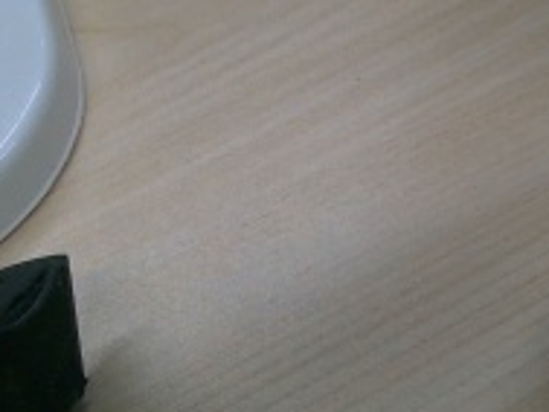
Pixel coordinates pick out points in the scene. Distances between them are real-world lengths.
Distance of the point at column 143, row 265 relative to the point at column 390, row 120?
Roughly 55 millimeters in a straight line.
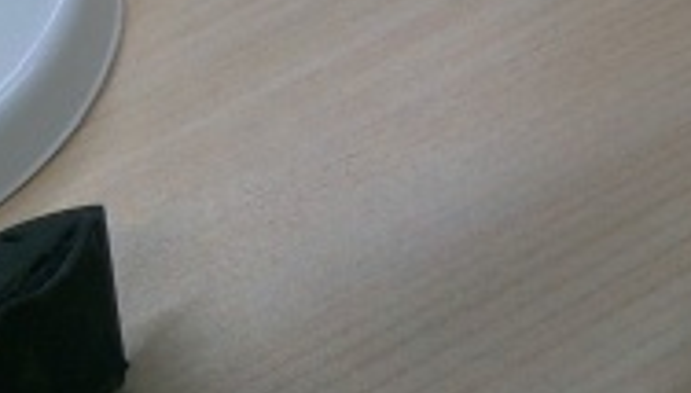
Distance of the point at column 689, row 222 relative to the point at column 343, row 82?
Roughly 54 millimeters in a straight line.
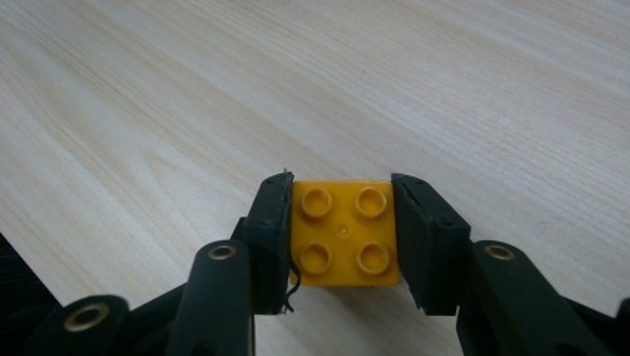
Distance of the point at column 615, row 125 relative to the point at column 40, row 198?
Roughly 233 millimeters in a straight line.
